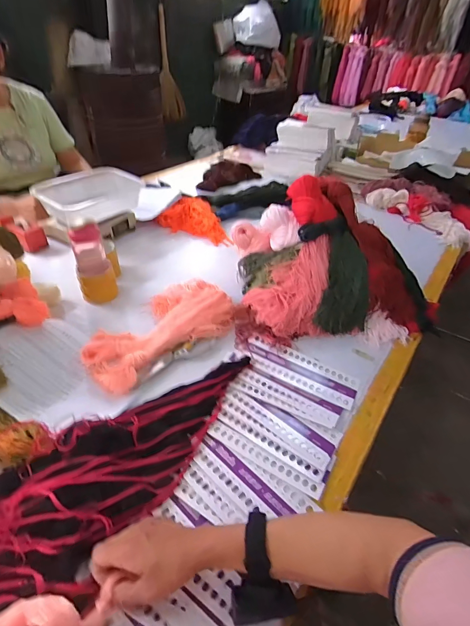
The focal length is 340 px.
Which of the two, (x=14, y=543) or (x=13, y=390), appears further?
(x=13, y=390)

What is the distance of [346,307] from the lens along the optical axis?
29.13 inches

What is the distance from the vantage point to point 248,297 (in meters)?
0.785

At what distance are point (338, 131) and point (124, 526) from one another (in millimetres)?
2073

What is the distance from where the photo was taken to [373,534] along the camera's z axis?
347 mm

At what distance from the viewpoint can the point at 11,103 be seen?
1193 millimetres

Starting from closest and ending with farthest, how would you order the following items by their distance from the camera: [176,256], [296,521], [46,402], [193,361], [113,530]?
[296,521] < [113,530] < [46,402] < [193,361] < [176,256]

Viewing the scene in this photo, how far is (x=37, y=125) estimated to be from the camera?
4.156 ft

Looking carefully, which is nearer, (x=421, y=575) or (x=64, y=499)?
(x=421, y=575)

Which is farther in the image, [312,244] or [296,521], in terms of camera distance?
[312,244]

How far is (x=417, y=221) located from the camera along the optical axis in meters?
1.309

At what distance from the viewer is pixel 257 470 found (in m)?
0.526

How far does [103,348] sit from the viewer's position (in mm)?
666

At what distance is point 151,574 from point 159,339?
1.313 feet

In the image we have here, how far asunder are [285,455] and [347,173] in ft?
4.709

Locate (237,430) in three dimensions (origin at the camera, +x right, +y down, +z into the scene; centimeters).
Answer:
(0.4, 20.1, 57.8)

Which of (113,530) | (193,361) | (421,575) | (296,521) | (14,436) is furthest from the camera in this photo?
(193,361)

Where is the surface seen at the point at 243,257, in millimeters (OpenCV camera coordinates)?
(21, -142, 874)

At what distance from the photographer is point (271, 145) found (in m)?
1.717

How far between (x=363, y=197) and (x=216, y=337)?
107.9 centimetres

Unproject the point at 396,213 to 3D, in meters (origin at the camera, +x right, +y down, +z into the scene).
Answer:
(0.664, -0.411, 1.417)

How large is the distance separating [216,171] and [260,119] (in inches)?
22.60

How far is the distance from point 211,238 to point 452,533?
4.081 ft
